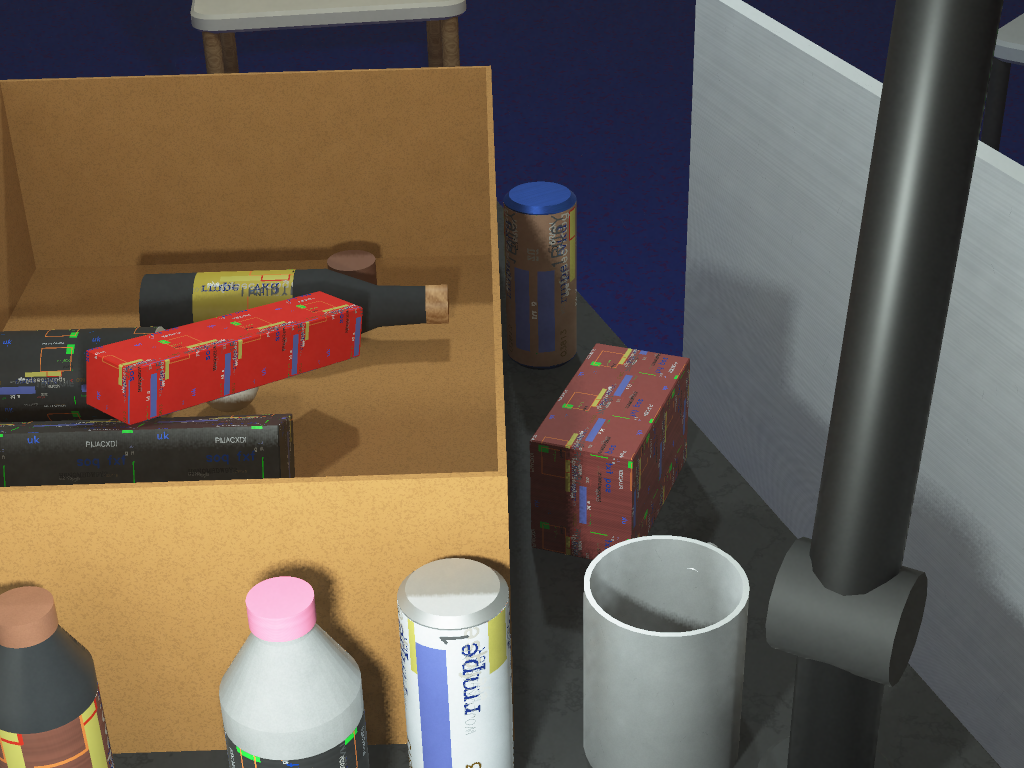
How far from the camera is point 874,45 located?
3700mm

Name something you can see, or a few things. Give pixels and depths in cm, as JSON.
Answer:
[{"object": "mug", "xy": [659, 673], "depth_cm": 76.7}, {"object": "box", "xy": [220, 356], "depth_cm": 101.9}]

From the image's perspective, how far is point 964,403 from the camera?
1289 millimetres

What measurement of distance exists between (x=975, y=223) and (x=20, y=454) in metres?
0.730

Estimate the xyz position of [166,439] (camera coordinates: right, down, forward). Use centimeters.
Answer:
(-20.8, 3.3, 95.3)

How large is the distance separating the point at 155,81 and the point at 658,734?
73.8cm

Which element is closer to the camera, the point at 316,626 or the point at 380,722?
the point at 316,626

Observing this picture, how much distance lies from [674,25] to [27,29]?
161.0 cm

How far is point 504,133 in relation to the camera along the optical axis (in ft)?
10.718

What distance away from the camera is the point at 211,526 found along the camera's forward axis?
2.536 feet

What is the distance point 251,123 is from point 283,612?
2.279 feet

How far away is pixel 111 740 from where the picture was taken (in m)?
0.841

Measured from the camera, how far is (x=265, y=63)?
3.683 m

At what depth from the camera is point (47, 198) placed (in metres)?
1.325

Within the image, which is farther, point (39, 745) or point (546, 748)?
point (546, 748)

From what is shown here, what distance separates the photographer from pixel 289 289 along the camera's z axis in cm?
118.9

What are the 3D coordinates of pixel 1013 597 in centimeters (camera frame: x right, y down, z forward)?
(40.5, 17.2, 127.5)

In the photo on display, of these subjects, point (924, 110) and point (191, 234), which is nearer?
point (924, 110)
